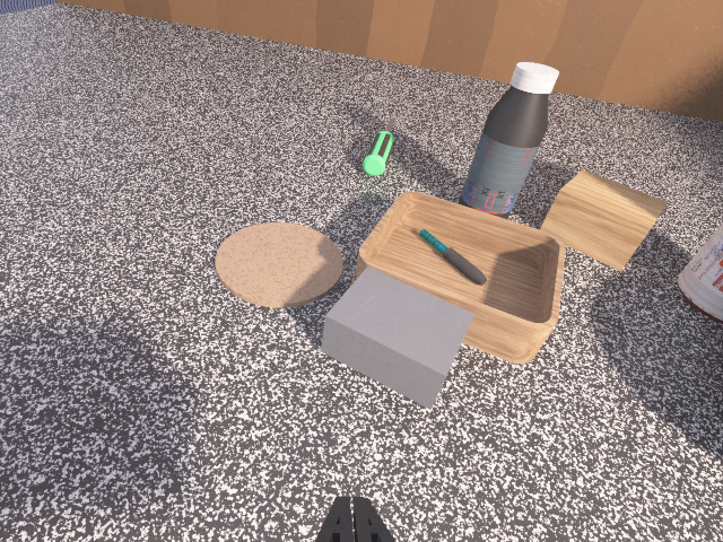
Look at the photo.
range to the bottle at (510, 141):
34.1 centimeters
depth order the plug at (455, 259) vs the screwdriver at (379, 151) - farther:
the screwdriver
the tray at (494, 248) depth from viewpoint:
35.6 centimeters
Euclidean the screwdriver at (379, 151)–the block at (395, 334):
24.1 centimeters
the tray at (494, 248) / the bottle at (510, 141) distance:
8.3 centimeters
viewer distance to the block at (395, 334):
23.7 centimeters
